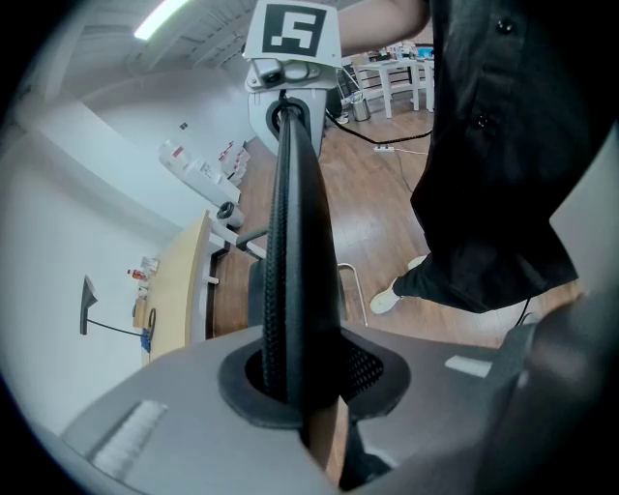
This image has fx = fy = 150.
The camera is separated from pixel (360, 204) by 46.3in.
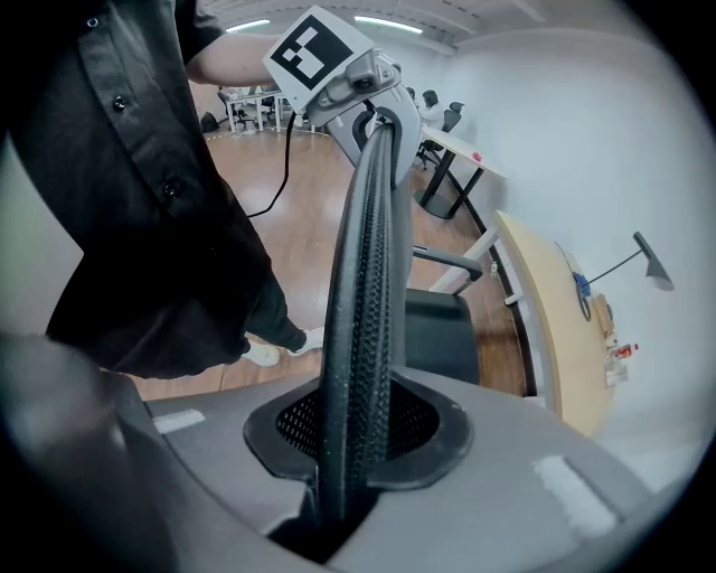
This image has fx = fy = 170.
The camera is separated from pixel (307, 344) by 34.9in.
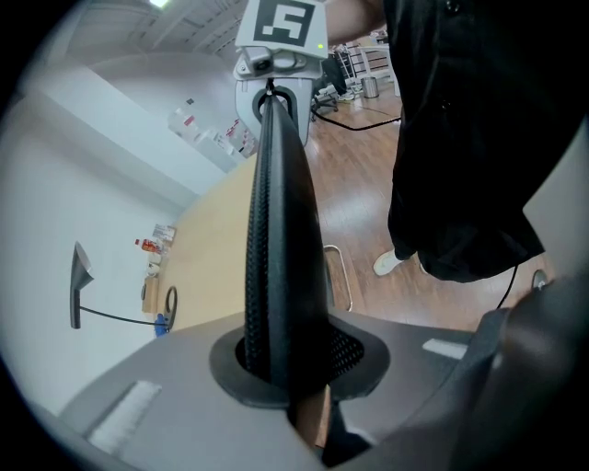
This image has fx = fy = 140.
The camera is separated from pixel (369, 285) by 32.3in.
